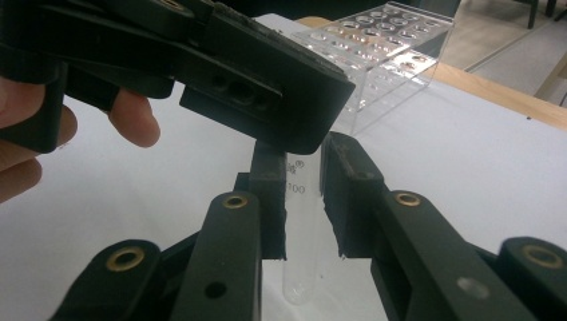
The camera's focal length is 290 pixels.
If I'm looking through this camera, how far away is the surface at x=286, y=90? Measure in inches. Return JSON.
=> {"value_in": 3.7}
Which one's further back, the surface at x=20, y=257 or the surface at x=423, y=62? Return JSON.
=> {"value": "surface at x=423, y=62"}
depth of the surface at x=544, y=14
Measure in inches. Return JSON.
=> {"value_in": 111.4}
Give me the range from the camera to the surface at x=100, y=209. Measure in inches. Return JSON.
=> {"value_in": 7.9}
